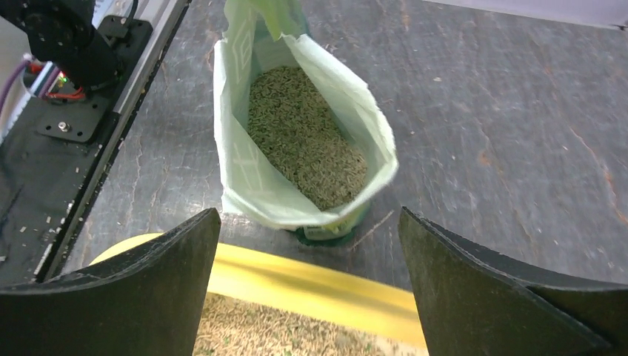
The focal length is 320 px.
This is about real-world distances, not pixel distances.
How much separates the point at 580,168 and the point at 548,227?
95 millimetres

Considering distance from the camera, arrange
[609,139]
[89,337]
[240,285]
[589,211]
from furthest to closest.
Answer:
[609,139] > [589,211] > [240,285] > [89,337]

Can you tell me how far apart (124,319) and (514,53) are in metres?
0.55

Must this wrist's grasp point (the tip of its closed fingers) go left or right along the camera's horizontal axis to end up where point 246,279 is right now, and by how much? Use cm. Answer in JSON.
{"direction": "left", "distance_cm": 4.3}

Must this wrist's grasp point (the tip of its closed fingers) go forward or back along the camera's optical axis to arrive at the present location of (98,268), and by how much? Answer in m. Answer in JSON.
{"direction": "back", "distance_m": 0.067}

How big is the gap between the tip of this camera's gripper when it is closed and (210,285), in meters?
0.11

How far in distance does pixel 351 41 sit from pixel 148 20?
297 mm

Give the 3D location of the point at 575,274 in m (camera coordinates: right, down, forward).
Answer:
(0.282, 0.103, 0.339)

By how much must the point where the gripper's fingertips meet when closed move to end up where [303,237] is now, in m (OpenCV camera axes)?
(-0.008, 0.046, 0.197)

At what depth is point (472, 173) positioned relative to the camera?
381 millimetres

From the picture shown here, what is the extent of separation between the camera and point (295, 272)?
247 millimetres

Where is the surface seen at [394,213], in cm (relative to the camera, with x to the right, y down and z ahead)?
(9.2, 3.9, 36.1)

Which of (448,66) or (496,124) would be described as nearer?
(496,124)

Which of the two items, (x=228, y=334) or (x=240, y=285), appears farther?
(x=228, y=334)

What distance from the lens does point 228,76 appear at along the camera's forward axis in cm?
14.7

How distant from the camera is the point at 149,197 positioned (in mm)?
363

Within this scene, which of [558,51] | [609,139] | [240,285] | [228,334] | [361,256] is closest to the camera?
[240,285]

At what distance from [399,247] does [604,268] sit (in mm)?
222

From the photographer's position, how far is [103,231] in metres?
0.35

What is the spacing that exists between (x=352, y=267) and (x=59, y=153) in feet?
1.21

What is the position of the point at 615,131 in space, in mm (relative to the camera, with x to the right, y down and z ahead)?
(389, -61, 407)

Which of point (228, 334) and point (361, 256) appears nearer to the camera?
point (228, 334)

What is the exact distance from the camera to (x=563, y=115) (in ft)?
1.36

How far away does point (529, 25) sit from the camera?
0.48 meters

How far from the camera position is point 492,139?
39.9 centimetres

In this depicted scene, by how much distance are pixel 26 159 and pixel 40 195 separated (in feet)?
0.17

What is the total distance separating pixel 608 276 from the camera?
339mm
